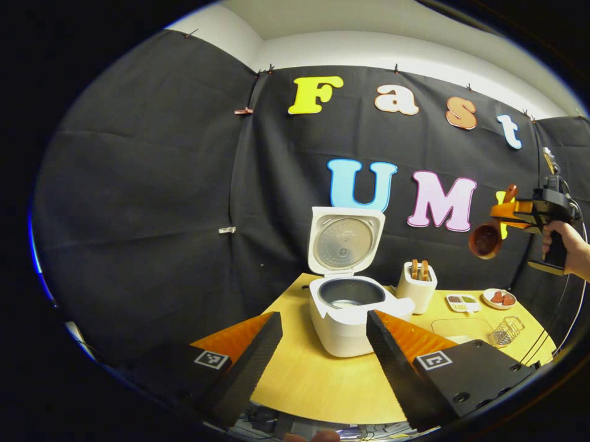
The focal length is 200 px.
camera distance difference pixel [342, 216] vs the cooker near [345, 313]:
16.7 centimeters.
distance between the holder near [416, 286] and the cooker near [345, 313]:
35.0 centimeters.
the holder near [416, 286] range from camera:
55.4 centimeters.
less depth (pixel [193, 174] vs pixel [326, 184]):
Pixel [193, 174].
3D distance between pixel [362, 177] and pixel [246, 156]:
61.7 centimeters.
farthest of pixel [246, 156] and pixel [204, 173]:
Pixel [246, 156].
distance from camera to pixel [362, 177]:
86.0 centimeters.
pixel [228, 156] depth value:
94.4 centimeters.
